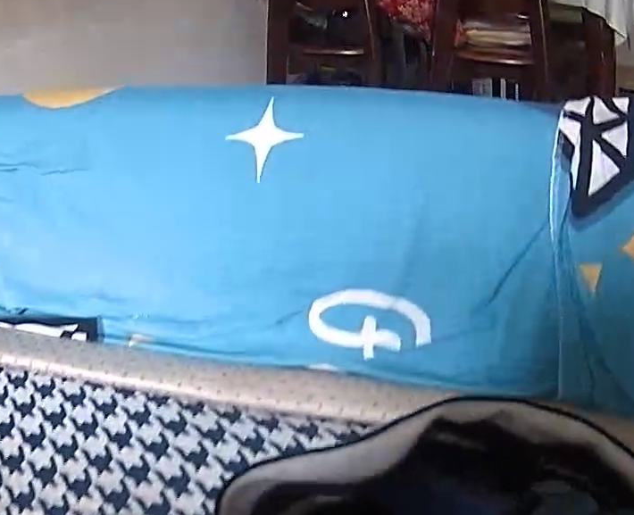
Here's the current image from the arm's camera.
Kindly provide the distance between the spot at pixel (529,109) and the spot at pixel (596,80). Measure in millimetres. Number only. 1547
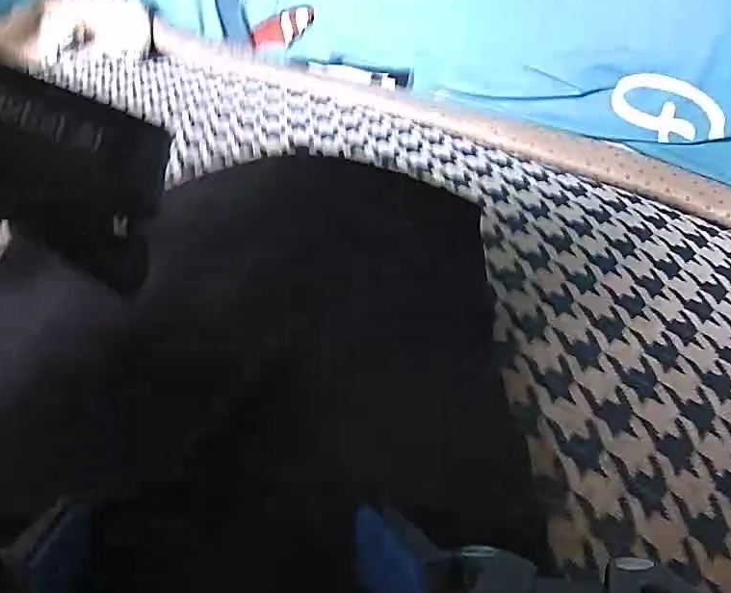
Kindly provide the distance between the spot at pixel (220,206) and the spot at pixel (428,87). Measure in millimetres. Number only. 291
